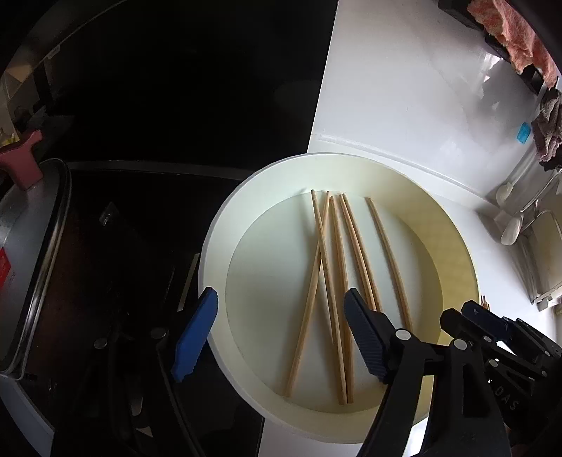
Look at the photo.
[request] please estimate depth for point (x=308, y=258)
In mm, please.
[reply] About 225 mm.
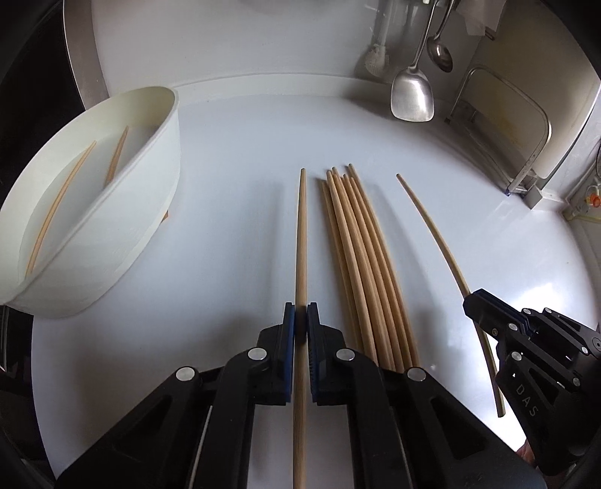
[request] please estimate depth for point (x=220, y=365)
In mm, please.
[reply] About 130 mm.
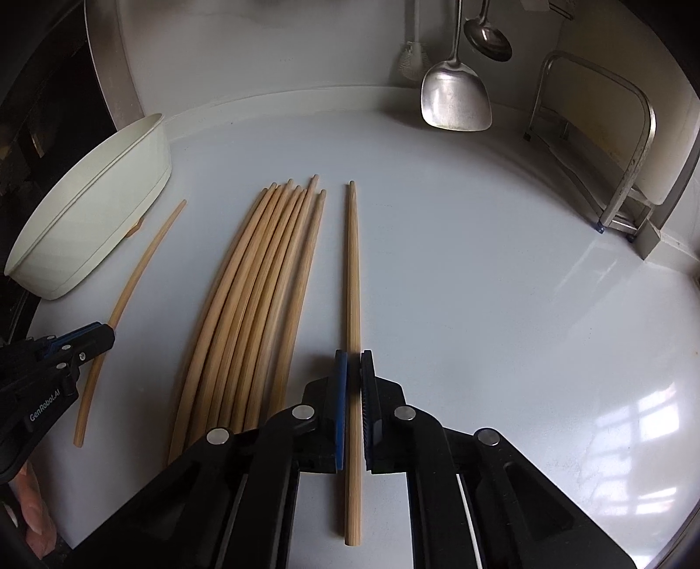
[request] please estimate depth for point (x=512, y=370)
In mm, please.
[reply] About 124 mm.
